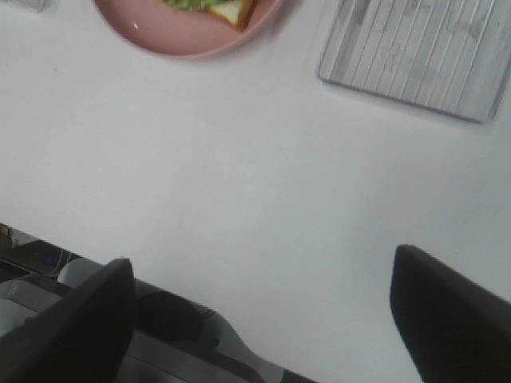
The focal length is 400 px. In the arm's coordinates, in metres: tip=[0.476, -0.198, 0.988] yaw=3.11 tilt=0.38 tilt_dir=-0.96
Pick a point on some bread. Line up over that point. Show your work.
Bread: at (235, 12)
Going straight down, the gripper lands at: (312, 194)
Offset right in the image: about -0.069 m
Offset up in the image: about 0.162 m
Image right, in the arm's axes = (cos(yaw), sin(yaw)) = (cos(3.11), sin(3.11)) = (-1.000, 0.032)
Image up, in the arm's axes = (-sin(yaw), cos(yaw)) = (-0.032, -1.000)
Move = offset right * image right + offset up * image up = -0.069 * (-1.000, 0.032) + 0.162 * (-0.032, -1.000) = (0.064, -0.164) m
Goal = tip + move = (0.476, -0.198) + (0.064, -0.164) = (0.540, -0.362) m
Length of the move = sqrt(0.064^2 + (-0.164)^2) = 0.176 m
Lined up already (within 0.02 m)? 0.176 >= 0.02, so no
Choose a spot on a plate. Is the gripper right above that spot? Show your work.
Plate: at (156, 27)
Going straight down, the gripper lands at: (312, 194)
Offset right in the image: about -0.153 m
Offset up in the image: about 0.158 m
Image right, in the arm's axes = (cos(yaw), sin(yaw)) = (cos(3.11), sin(3.11)) = (-1.000, 0.032)
Image up, in the arm's axes = (-sin(yaw), cos(yaw)) = (-0.032, -1.000)
Move = offset right * image right + offset up * image up = -0.153 * (-1.000, 0.032) + 0.158 * (-0.032, -1.000) = (0.148, -0.163) m
Goal = tip + move = (0.476, -0.198) + (0.148, -0.163) = (0.624, -0.361) m
Length of the move = sqrt(0.148^2 + (-0.163)^2) = 0.220 m
Lined up (within 0.02 m)? 0.220 >= 0.02, so no
